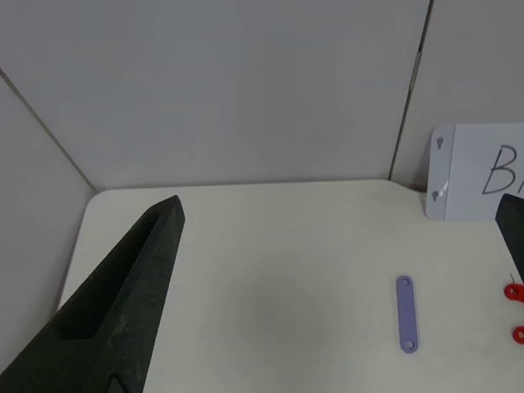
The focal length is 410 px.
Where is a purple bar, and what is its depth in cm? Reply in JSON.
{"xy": [407, 312], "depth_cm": 45.3}
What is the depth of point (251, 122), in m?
0.468
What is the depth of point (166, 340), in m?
0.448
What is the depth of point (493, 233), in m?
0.510
